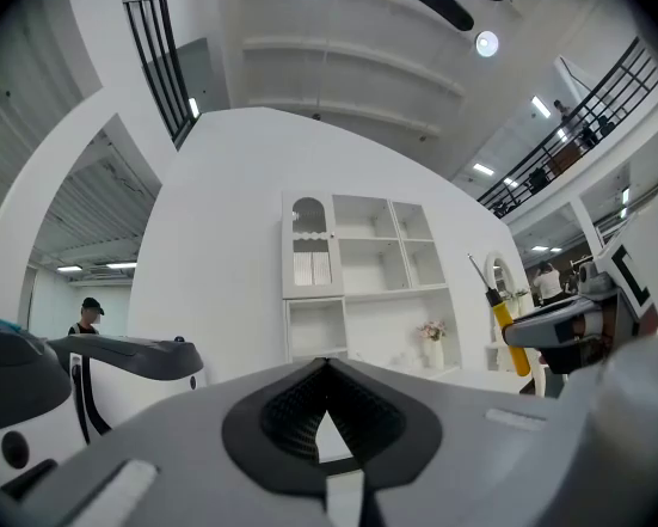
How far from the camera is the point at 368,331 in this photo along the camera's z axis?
104.9cm

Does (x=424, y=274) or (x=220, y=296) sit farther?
(x=424, y=274)

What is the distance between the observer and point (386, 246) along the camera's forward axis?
1113mm

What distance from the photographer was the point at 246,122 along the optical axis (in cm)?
159.5

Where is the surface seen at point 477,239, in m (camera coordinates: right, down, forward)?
(1.549, -0.268, 1.592)

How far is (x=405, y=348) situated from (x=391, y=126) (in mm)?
5265

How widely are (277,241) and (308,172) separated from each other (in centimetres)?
70.0

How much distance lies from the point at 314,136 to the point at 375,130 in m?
3.533

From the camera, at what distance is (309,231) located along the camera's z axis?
92.8 cm

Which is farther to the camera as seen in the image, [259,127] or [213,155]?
[259,127]

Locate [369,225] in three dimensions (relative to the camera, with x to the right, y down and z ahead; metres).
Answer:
(0.304, -0.288, 1.325)

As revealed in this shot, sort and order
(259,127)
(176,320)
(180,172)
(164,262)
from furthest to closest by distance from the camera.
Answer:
(259,127)
(180,172)
(164,262)
(176,320)

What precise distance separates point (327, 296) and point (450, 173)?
5668mm

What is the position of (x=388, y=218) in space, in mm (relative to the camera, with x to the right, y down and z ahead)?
(387, -297, 1130)

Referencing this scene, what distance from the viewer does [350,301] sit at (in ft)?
3.354

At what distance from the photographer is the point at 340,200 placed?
1.119 m

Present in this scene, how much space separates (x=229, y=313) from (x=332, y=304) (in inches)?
23.34

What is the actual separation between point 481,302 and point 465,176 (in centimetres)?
494.6

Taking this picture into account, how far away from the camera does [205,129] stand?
4.855ft

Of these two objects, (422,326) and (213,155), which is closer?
(422,326)

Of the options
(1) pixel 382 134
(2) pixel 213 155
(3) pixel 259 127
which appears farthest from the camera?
(1) pixel 382 134

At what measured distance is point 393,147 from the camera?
443.6cm

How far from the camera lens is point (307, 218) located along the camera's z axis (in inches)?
37.64
